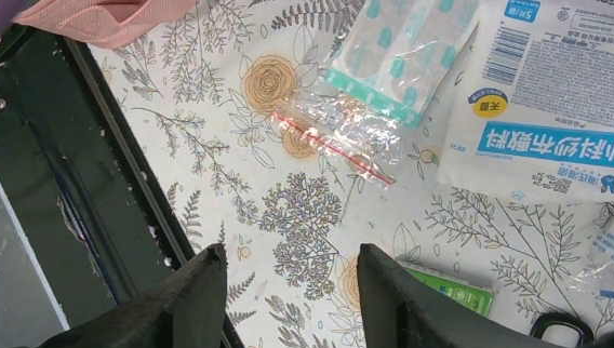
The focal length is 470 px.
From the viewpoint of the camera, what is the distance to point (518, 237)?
0.889 ft

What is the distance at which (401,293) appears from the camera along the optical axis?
9.8 cm

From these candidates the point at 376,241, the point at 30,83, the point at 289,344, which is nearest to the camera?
the point at 376,241

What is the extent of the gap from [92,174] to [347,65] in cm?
22.2

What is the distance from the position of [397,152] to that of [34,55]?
307mm

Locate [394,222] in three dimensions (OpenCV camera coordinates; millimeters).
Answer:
(54, 30, 294)

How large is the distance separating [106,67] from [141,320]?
32.4 centimetres

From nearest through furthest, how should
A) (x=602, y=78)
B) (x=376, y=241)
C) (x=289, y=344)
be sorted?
1. (x=602, y=78)
2. (x=376, y=241)
3. (x=289, y=344)

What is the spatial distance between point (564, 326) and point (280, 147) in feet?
0.661

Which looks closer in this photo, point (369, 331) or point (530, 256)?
point (369, 331)

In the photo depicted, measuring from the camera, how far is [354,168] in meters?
0.300

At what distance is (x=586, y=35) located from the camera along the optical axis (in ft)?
0.793

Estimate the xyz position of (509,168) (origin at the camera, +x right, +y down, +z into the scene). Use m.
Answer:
(0.109, -0.003, 0.254)

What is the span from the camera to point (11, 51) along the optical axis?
385 millimetres

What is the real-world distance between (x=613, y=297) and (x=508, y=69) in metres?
0.130

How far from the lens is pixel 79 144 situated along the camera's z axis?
1.219 ft

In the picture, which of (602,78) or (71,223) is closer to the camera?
(602,78)

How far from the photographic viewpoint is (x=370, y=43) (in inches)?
11.25

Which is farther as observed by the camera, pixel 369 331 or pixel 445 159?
pixel 445 159

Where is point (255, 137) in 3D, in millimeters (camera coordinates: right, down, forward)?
(-35, -25, 322)

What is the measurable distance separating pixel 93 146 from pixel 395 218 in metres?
0.242

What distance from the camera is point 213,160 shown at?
1.094ft

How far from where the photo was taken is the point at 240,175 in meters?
0.327
